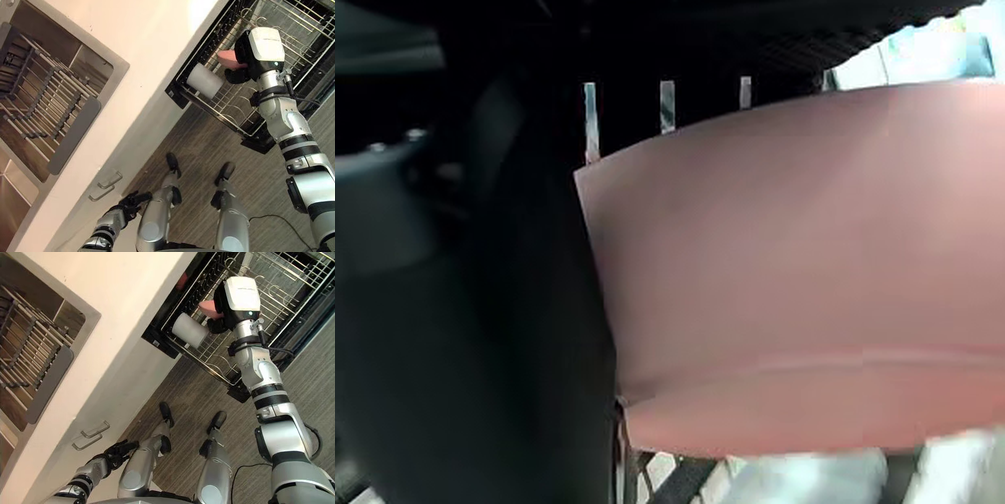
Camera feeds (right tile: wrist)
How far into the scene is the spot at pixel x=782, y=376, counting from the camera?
8.4 cm.
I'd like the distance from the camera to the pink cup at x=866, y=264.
7.9 cm.
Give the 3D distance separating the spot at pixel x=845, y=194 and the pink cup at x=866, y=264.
1.2 cm.
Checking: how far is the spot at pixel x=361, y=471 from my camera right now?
6.3 cm.
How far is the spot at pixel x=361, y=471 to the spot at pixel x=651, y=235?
5.1 cm.
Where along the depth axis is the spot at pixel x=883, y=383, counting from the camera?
9.9 cm.
